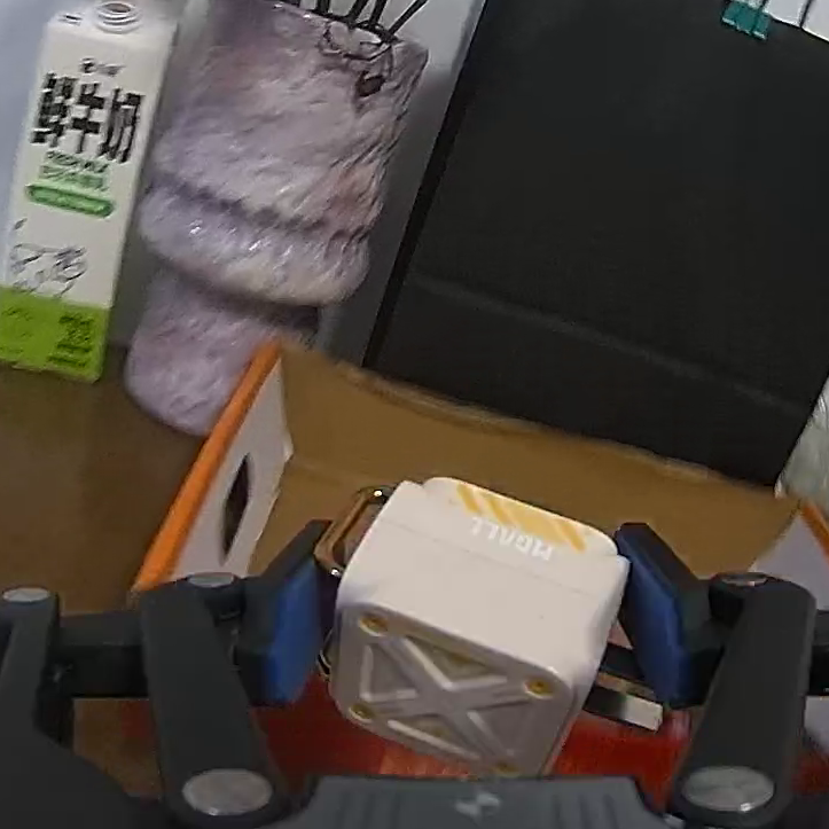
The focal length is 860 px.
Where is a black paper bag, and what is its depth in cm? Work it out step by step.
Location: (657, 206)
Opposite edges: (570, 431), (723, 23)
Size in the image = √((723 − 570)² + (431 − 23)²) = 436 px
Real size ≈ 24.5 cm
Depth = focal length × real size ÷ size in the image = 860 × 24.5 ÷ 436 = 48.3 cm
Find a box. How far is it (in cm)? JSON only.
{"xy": [109, 41], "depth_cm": 40.9}
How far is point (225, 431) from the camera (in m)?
0.34
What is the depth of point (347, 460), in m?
0.47
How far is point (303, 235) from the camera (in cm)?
43.2
